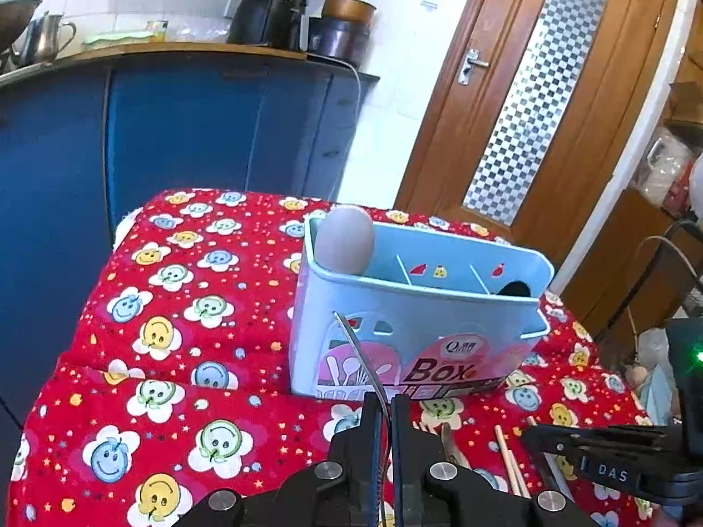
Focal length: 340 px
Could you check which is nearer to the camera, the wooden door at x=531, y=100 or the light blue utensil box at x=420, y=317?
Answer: It looks like the light blue utensil box is nearer.
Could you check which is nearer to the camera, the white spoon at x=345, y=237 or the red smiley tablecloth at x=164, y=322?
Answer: It looks like the white spoon is nearer.
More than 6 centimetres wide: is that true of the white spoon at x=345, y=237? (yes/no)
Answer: no
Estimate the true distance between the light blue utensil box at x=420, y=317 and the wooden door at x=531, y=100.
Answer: I get 146.4 centimetres.
